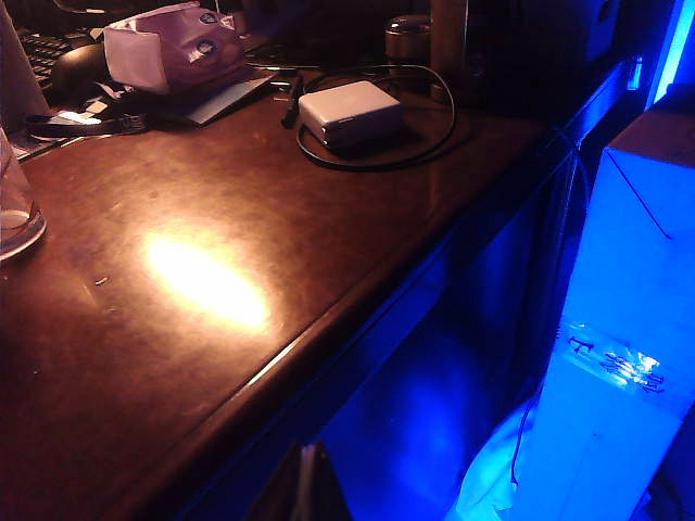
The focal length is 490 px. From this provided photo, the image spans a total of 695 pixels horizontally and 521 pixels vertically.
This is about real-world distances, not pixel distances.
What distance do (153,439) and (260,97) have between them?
1.538ft

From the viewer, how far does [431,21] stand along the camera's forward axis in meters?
0.510

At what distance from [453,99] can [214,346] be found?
35.0 centimetres

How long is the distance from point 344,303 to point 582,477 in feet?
1.317

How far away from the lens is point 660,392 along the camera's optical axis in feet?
1.357

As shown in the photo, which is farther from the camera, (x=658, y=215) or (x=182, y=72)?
(x=182, y=72)

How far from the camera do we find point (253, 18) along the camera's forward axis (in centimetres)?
76.2

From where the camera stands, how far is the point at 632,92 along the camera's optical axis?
0.672 meters

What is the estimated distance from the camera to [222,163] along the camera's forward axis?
454 mm

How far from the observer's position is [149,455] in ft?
0.702

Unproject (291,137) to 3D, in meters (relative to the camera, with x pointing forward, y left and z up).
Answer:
(0.492, 0.062, 0.121)

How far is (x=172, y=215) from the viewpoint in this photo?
384 millimetres

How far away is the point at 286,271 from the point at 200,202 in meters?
0.127

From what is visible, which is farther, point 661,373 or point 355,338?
point 661,373

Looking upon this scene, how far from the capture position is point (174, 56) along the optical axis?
1.800 feet

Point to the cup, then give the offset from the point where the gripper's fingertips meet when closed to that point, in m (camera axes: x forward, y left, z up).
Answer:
[16, 206], offset (0.257, 0.231, 0.074)

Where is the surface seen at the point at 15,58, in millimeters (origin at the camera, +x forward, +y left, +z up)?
(539, 370, 220)

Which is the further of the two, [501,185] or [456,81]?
[456,81]
